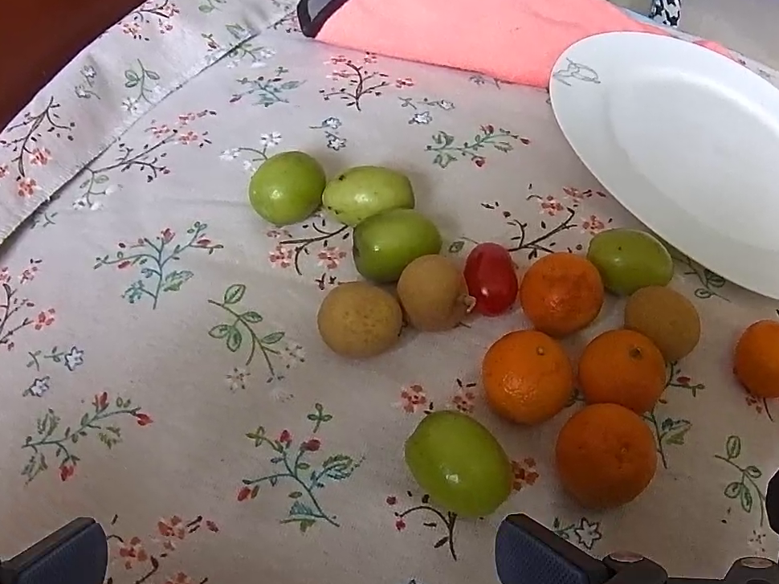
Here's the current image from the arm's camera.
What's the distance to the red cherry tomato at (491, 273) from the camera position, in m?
0.213
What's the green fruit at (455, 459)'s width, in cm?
2.7
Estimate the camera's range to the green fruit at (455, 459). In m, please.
0.174
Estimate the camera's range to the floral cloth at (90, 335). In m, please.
0.241
